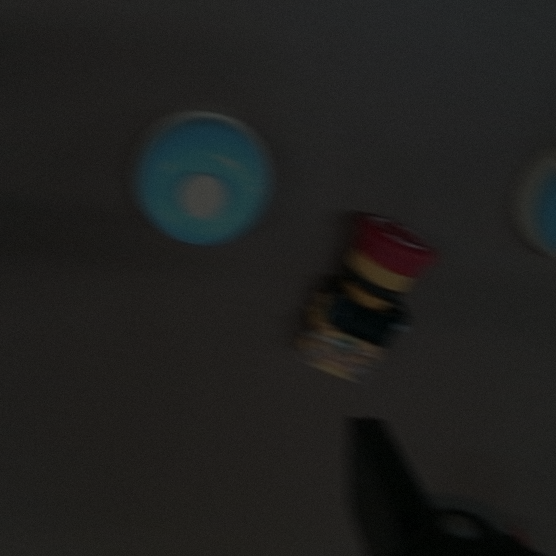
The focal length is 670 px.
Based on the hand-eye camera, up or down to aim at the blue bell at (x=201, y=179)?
Up.
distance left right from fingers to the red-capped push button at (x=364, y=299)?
Right: 93 millimeters.
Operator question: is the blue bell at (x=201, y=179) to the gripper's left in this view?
No.
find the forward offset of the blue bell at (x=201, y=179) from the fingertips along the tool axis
127 millimeters.
